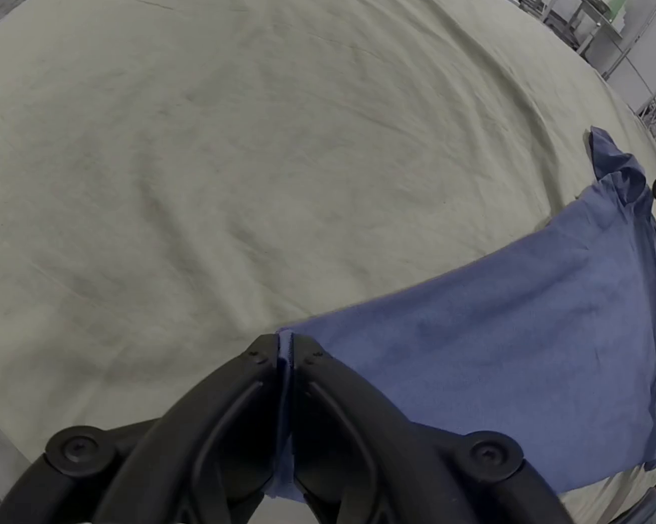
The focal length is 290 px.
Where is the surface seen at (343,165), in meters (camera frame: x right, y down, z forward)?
(0.010, -0.057, 0.164)

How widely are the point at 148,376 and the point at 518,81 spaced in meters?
0.457

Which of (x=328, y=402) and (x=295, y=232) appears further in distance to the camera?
(x=295, y=232)

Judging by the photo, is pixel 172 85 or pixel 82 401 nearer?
pixel 82 401

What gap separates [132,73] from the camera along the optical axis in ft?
0.504

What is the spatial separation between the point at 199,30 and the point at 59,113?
0.147m

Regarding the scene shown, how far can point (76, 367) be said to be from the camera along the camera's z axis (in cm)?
10.1

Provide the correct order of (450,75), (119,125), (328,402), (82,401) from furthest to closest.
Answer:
(450,75), (119,125), (82,401), (328,402)

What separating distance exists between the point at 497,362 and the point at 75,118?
333 mm

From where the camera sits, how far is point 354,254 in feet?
0.492

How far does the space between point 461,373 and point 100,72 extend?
345 mm

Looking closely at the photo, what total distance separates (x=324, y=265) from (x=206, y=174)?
0.083 m

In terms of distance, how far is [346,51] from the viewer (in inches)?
7.90

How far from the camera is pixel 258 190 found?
0.148m

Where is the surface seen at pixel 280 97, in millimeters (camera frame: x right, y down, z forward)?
(-30, -113, 170)

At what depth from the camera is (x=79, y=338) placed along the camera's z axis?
105 mm

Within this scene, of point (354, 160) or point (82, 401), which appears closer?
point (82, 401)

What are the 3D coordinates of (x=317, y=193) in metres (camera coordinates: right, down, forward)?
(-0.005, -0.038, 0.155)

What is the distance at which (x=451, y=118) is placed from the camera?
200mm

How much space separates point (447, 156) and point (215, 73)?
18.3 centimetres

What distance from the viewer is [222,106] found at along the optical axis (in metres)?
0.159

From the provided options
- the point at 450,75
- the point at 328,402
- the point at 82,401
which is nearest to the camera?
the point at 328,402

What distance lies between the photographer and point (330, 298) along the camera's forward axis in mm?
141
